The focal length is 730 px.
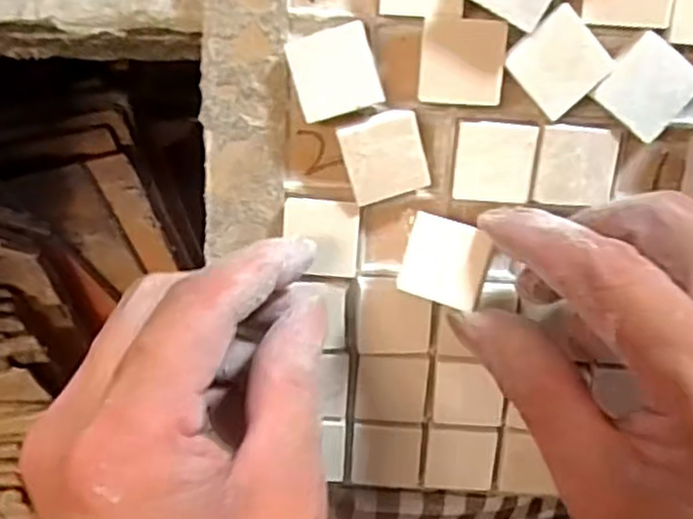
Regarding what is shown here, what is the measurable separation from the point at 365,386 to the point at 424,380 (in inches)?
0.84

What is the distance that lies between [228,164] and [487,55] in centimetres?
9.1

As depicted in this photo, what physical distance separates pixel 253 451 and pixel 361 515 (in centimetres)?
11.8

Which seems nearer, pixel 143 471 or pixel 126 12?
pixel 143 471

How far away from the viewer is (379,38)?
232 mm

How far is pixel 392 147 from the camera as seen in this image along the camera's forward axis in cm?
23.0

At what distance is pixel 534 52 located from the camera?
0.722ft

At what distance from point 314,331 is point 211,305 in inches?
1.56

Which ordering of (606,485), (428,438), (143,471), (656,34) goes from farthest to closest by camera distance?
1. (428,438)
2. (656,34)
3. (606,485)
4. (143,471)

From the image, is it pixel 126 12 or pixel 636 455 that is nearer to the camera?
pixel 636 455

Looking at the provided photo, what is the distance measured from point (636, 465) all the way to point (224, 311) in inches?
4.32

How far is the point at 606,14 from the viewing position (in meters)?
0.220

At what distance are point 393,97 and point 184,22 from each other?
7.3 cm

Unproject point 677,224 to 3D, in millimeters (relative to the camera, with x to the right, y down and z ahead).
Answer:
(85, -9, 187)

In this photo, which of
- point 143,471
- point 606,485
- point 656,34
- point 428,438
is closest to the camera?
point 143,471

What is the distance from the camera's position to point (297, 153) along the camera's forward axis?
0.246 m

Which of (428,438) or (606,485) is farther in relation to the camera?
(428,438)

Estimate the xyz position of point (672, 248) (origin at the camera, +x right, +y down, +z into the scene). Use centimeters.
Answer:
(8.4, -0.3, 18.7)

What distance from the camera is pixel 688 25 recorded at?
0.218 metres

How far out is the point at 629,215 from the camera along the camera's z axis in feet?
0.647

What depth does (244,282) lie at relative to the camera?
0.194 meters

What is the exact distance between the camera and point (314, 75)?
22.6cm

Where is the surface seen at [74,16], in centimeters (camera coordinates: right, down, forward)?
(-9.0, -8.0, 24.0)
